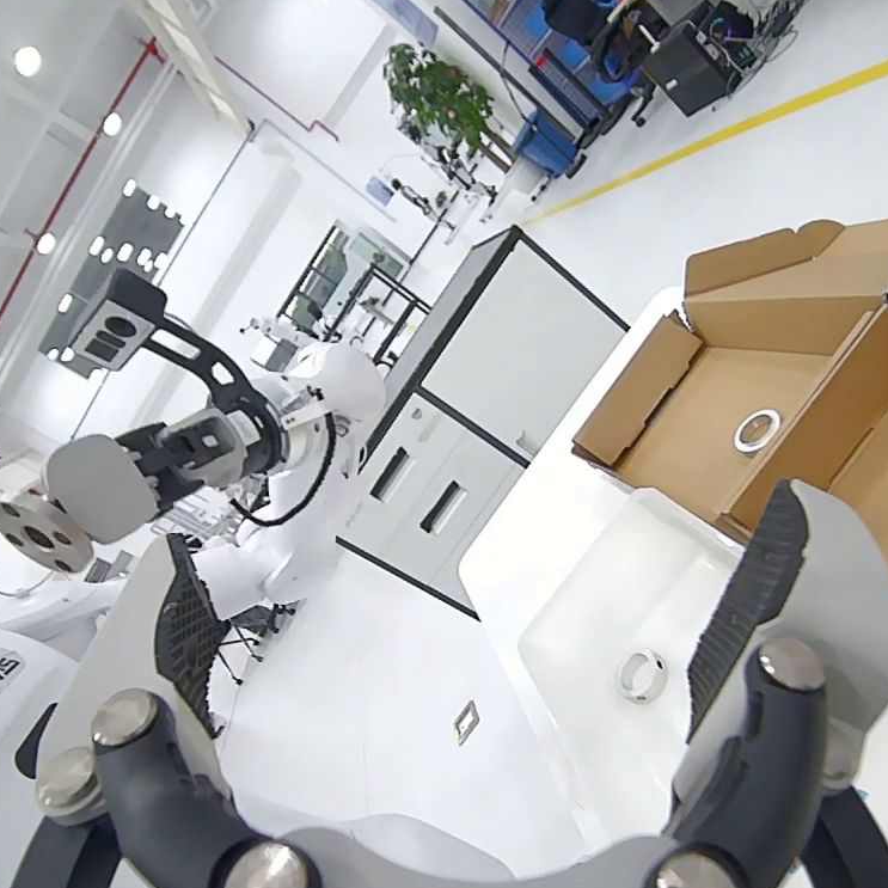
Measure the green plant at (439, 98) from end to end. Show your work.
Physical size ≈ 100.4 cm
Edges: (385, 68), (488, 126)
Size in pixels = sqrt((488 - 385)^2 + (126 - 68)^2) = 118 px
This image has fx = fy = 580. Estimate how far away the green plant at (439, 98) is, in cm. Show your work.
Depth = focal length * physical size / size in pixels = 580 * 100.4 / 118 = 493.5 cm
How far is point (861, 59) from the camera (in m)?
2.240
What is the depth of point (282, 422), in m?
0.428
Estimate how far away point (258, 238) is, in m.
5.404
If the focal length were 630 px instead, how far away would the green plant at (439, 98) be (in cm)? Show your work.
Depth = focal length * physical size / size in pixels = 630 * 100.4 / 118 = 536.0 cm
